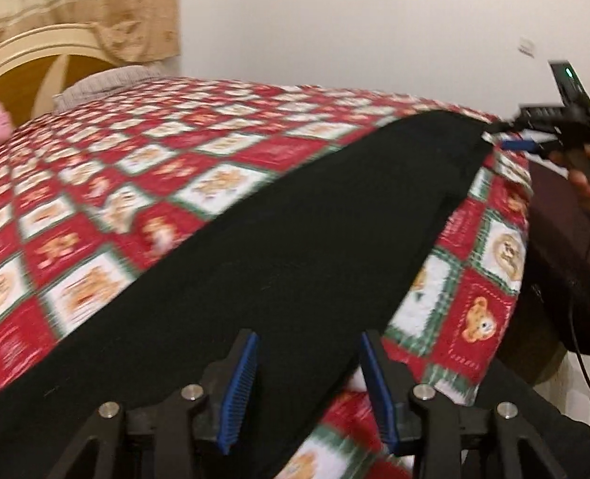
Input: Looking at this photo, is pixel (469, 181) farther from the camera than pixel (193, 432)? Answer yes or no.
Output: yes
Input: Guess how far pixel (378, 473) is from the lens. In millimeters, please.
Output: 110 millimeters
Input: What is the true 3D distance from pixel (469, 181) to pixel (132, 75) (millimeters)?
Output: 1586 millimeters
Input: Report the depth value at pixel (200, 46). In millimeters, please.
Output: 1654 millimeters
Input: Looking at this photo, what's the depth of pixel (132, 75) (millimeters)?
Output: 1162 millimeters
